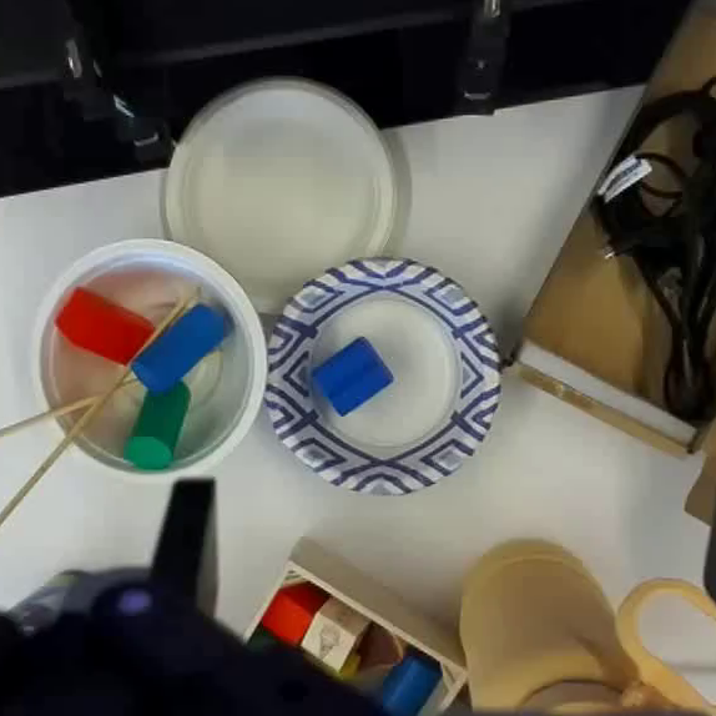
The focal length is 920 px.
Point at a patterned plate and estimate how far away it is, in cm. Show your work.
Pixel: (386, 448)
Edge pixels: (376, 493), (391, 260)
Size in pixels = sqrt((391 - 376)**2 + (493 - 260)**2) = 233 px
True size ~ 15.1 cm
Depth = focal length * true size / size in pixels = 920 * 15.1 / 233 = 59.6 cm
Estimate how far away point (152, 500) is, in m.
0.658
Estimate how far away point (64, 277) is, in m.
0.585
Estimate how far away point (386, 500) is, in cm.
64.0
